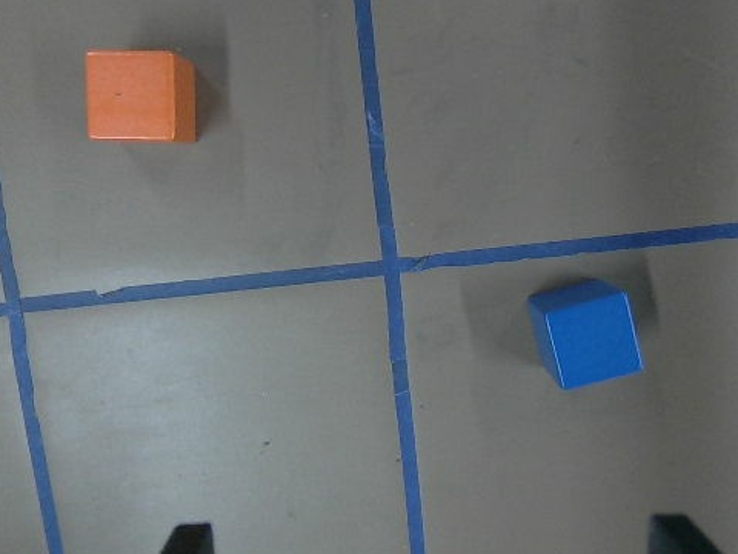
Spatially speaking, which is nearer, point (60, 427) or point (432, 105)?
point (432, 105)

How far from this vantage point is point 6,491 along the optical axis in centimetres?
48.0

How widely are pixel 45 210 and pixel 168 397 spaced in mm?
143

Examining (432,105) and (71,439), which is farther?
(71,439)

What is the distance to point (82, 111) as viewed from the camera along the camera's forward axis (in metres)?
0.443

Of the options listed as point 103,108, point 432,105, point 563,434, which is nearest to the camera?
point 103,108

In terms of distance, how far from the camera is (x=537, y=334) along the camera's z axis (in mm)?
450

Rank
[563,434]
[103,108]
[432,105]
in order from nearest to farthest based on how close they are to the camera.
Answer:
[103,108]
[432,105]
[563,434]

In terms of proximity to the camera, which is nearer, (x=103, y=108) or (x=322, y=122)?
(x=103, y=108)

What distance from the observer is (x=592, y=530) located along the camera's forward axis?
1.584 feet

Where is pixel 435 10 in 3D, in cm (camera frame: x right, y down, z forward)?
(4.1, -16.2, 43.3)

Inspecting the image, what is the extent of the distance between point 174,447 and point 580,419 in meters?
0.269

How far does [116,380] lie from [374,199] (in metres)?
0.206

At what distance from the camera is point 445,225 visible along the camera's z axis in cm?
45.3

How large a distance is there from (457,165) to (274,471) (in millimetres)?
234

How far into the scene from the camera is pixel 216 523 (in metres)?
0.484

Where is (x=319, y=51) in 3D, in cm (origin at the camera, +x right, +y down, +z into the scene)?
(-3.0, -13.8, 43.7)

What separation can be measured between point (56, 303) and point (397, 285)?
22.0 cm

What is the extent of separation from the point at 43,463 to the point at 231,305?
0.167 metres

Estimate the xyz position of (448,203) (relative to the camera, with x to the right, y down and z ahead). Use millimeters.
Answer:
(50, -46, 451)

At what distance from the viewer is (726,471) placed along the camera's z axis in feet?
1.562

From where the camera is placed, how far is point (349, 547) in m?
0.486

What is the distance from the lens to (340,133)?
444 mm
